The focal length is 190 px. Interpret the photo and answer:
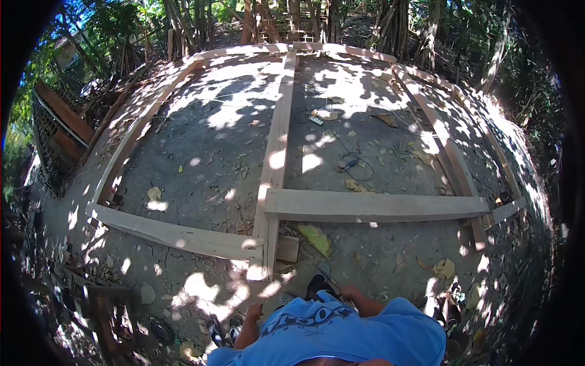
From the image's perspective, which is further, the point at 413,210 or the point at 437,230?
the point at 437,230

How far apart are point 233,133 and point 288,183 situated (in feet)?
3.25

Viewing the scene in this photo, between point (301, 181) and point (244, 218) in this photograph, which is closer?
point (244, 218)

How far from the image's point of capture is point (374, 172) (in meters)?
1.83

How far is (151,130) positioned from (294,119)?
7.289 feet

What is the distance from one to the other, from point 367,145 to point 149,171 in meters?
2.66

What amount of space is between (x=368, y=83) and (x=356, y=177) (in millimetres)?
2240

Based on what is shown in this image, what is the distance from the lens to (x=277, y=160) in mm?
1545

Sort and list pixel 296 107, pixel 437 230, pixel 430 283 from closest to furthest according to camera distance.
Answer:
pixel 430 283, pixel 437 230, pixel 296 107

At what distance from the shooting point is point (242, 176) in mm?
1825

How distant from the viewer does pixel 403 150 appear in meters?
1.98

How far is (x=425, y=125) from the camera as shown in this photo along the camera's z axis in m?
2.31

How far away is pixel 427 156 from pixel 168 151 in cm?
333.1

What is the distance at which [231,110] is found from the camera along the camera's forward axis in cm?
230.1

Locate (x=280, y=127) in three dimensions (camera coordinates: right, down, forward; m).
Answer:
(-0.082, -0.524, 1.756)

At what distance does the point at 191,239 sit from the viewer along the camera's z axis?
1.19 m

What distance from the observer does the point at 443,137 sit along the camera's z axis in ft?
5.71

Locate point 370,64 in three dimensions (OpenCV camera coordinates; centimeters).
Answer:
(185.3, -263.4, 332.7)

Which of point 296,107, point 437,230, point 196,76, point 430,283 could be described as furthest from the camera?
point 196,76

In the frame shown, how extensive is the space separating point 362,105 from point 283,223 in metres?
2.13

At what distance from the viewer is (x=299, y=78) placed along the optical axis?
279.7 centimetres

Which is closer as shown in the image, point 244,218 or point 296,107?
point 244,218

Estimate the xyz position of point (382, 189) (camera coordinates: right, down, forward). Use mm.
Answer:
(927, 81, 1698)
